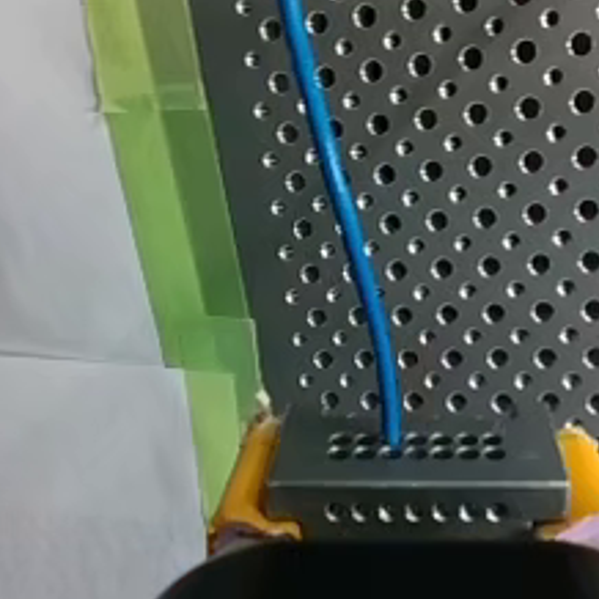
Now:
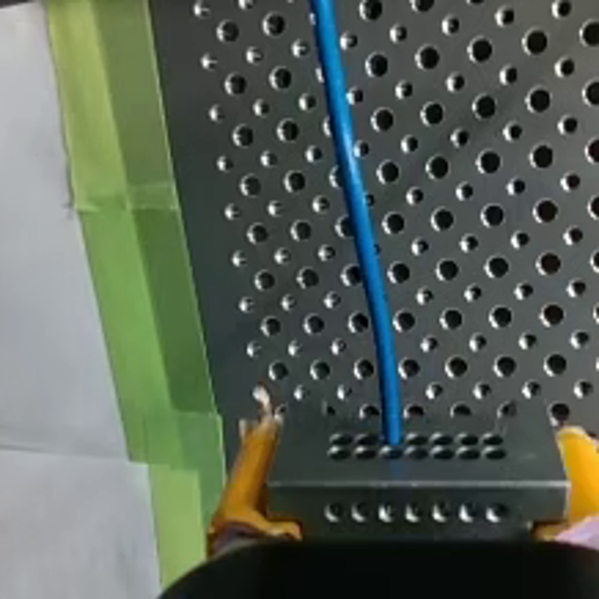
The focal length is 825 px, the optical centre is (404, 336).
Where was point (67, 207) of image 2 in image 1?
[93, 111]
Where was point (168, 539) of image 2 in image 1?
[205, 443]
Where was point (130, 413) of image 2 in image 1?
[163, 319]
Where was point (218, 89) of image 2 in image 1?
out of view
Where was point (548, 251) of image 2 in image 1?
[585, 144]
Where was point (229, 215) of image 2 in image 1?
[258, 114]
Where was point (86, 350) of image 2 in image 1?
[117, 256]
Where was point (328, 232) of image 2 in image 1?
[360, 129]
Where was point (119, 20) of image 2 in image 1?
out of view
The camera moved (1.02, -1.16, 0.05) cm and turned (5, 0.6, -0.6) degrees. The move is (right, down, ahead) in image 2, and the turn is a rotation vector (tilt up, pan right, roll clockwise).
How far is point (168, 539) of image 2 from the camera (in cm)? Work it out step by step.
In image 1: (205, 443)
Lens distortion: small
Corrected for the turn = (205, 443) rotated by (-5, -0.6, 0.6) degrees = (191, 515)
Shift in y = 515 - 539 = -24 px
Pixels from centre = 515 - 336 = 179 px
Depth = (focal length * move down - pixels from centre * move ahead) / shift = (825 * (-1.16) - 179 * 0.05) / (-24) = (-957 - 8.95) / (-24) = -965.95 / (-24) = 40.2 cm
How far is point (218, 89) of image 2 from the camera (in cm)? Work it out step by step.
In image 1: out of view, so can't triangulate
Estimated depth: about 33.6 cm
